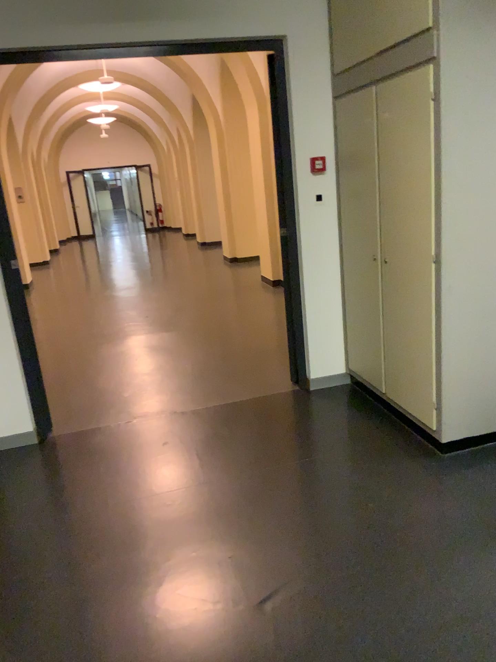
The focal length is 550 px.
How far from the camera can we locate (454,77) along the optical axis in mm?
2334

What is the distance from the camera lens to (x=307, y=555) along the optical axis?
2143mm

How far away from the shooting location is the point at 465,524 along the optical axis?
7.31ft

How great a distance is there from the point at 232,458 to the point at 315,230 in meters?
1.55

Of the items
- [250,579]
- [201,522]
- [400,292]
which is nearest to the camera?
[250,579]

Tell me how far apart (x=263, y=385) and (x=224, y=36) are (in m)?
2.26

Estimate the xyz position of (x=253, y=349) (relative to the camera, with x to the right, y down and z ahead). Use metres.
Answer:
(0.05, 0.22, 4.75)

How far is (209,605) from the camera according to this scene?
1939 mm

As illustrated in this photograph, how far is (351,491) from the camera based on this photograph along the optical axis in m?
2.54

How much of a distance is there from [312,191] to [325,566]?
7.41 feet

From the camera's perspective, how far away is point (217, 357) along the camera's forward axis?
15.2 feet

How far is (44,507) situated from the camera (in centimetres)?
267

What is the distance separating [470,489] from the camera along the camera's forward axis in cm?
247

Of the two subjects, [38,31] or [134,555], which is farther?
[38,31]

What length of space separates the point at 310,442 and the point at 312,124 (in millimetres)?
1895

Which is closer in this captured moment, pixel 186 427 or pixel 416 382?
pixel 416 382

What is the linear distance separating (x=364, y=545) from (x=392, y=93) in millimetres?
2066

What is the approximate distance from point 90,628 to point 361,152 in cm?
259

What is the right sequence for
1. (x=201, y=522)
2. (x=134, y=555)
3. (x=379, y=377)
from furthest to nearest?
(x=379, y=377), (x=201, y=522), (x=134, y=555)

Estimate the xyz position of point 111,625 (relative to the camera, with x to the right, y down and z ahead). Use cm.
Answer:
(-47, 104, 188)

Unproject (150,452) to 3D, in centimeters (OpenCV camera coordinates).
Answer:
(-55, 73, 311)

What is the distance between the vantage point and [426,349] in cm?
270

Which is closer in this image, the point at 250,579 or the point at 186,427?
the point at 250,579
